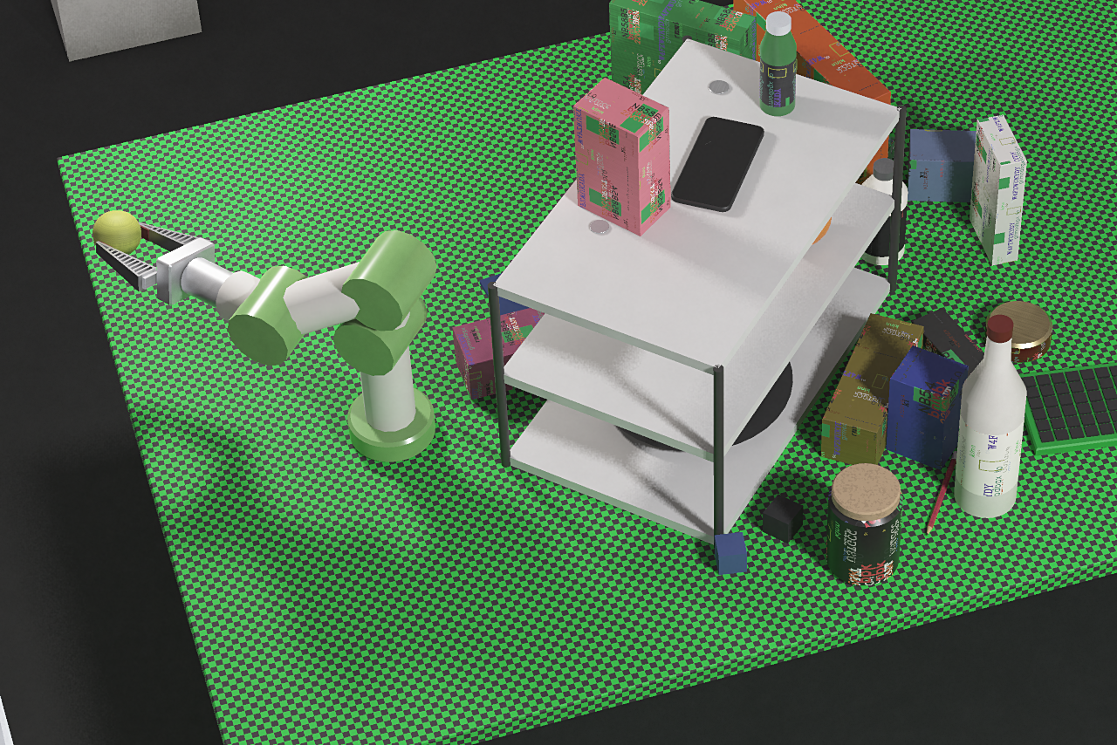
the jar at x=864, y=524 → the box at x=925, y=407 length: 0.7 feet
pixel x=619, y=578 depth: 12.5 feet
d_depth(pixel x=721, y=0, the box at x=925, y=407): 5.6 feet
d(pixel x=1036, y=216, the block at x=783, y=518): 2.2 feet
